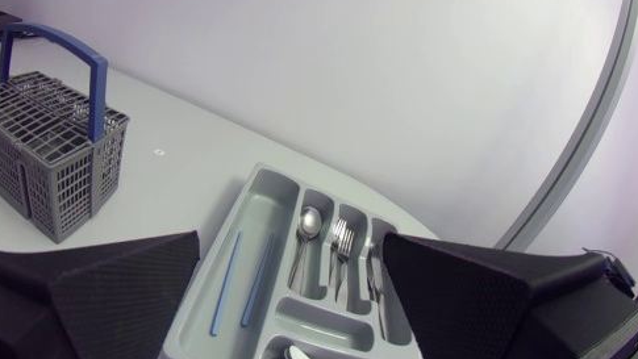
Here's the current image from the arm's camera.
Q1. Identify whichever of the point at 491,284 and the point at 257,36 lies farther from the camera.
A1. the point at 257,36

Q2. Give the depth of the basket near 42,150 relative to the camera. No need to be exact.
A2. ~20 cm

Q3. Please estimate how far the organizer near 258,178 lies from the basket near 42,150. No need to be exact.
A3. ~34 cm

Q4. How far does the point at 257,36 sit from the point at 87,289? No need to be exact.
A4. ~71 cm

Q5. I want the one farther from the camera, the organizer near 258,178 or the point at 87,289.
A5. the organizer near 258,178

Q6. How far does the camera sit from the point at 99,184? No need to be exact.
A6. ~30 cm

